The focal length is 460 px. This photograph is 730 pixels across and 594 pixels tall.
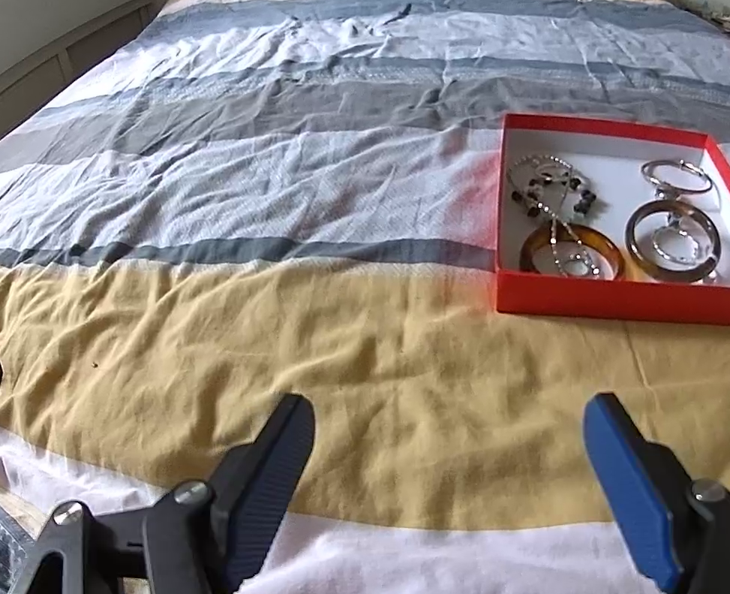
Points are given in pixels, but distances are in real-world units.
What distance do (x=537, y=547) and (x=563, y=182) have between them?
292 millimetres

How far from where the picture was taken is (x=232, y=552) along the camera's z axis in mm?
69

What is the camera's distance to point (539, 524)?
188 mm

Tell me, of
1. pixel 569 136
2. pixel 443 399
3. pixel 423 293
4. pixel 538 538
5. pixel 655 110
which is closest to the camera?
pixel 538 538

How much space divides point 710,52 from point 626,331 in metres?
0.83

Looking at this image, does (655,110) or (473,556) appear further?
(655,110)

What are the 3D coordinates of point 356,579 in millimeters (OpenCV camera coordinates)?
(-9, 127, 181)

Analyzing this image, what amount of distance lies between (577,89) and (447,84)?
17.0 cm

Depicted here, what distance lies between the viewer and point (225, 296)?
0.32 metres

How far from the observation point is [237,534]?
71 millimetres

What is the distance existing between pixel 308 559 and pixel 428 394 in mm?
111

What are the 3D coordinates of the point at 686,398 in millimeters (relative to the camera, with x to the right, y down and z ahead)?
(179, 61, 211)

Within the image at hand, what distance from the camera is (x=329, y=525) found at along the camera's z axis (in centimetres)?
20.8

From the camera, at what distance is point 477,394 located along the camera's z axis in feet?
0.80

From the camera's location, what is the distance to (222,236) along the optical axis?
369 millimetres

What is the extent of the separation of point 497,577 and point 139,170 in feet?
1.71

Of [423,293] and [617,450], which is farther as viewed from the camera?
[423,293]

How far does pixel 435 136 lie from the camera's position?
1.439 ft

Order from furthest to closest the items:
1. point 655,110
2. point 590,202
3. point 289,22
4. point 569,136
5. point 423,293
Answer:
point 289,22 → point 655,110 → point 569,136 → point 590,202 → point 423,293

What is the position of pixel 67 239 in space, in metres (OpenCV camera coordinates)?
(-0.316, -0.054, 0.409)

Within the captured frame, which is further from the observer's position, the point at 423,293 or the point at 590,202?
the point at 590,202

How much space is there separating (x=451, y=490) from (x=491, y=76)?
53.3cm

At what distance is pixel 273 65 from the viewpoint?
2.212 feet
